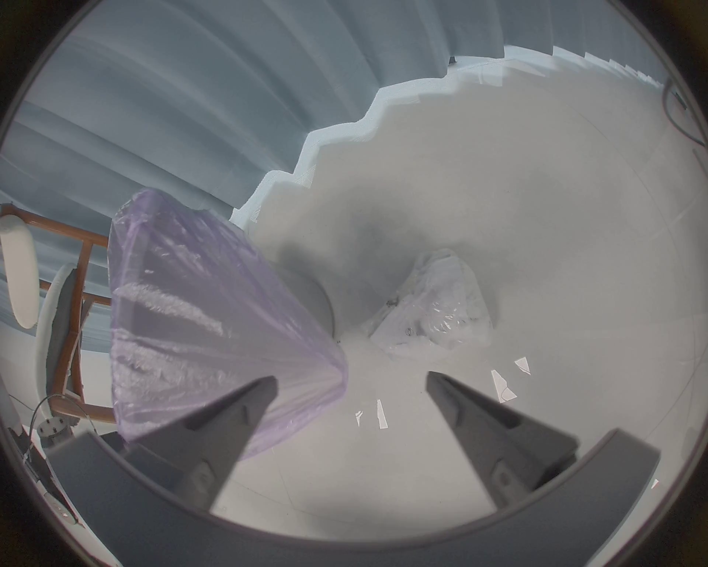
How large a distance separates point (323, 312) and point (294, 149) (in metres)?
0.374

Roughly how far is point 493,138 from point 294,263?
41.2 cm

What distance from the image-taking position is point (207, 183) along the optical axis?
36.4 cm

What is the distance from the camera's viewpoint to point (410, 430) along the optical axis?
195 millimetres

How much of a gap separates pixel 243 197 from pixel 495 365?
2.041ft

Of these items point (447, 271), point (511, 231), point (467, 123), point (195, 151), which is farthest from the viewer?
point (195, 151)

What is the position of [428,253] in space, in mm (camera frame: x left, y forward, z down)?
(-81, 194, -33)

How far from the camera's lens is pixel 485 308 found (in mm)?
151

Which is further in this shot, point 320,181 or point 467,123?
point 320,181

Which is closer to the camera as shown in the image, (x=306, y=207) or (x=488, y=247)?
(x=488, y=247)

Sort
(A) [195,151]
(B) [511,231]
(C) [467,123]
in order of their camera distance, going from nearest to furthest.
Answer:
(B) [511,231]
(C) [467,123]
(A) [195,151]

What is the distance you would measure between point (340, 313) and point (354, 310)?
23 mm

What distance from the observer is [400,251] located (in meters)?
0.255

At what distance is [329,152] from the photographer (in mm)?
385

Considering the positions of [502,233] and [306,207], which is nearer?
[502,233]

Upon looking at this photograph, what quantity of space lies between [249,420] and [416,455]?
0.231 meters

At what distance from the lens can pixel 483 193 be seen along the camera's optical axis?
0.697ft

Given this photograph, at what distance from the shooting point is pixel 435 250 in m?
0.232

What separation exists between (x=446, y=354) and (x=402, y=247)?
148mm

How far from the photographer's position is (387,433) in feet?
0.679

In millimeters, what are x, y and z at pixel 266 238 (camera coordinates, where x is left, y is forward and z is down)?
(203, 418, -108)

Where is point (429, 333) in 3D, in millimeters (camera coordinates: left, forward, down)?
(-74, 174, 47)

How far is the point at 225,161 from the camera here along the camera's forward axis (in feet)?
1.175
